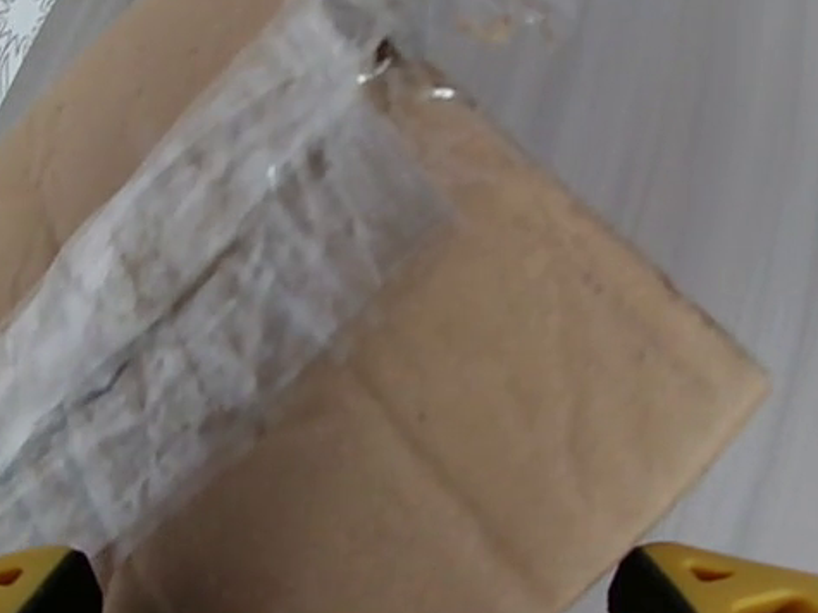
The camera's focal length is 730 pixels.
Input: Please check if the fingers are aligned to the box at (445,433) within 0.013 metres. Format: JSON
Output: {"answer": false}
